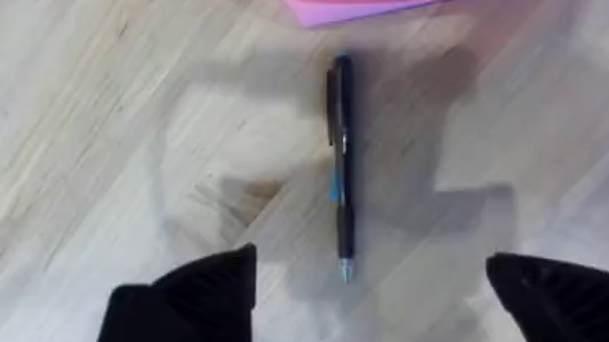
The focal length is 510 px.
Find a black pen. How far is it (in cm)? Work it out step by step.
Position in the image: (341, 167)
Opposite edges: (340, 55), (340, 260)
Size in the image = 260 − 55 = 205 px
True size ≈ 12.9 cm
Distance = focal length × true size ÷ size in the image = 510 × 12.9 ÷ 205 = 32.1 cm
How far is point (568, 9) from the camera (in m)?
0.307
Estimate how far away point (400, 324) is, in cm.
34.9
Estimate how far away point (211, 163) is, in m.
0.345
